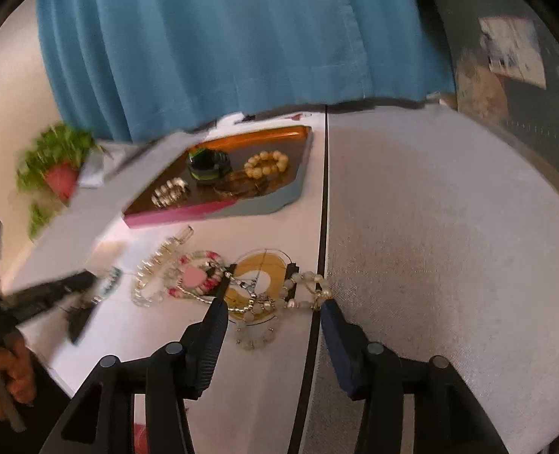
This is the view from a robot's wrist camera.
Checking: how far is the surface at 434,100 from my camera right now in inches? Leave out the unit.
18.1
Tell which is farther away: the surface at 270,205 or the surface at 285,112.
surface at 285,112
What's the distance to the surface at 129,180 from the camera position in inches? Leave out the unit.
18.2
What's the distance from my viewpoint to the surface at 108,196 in inches? Leave out the unit.
16.8
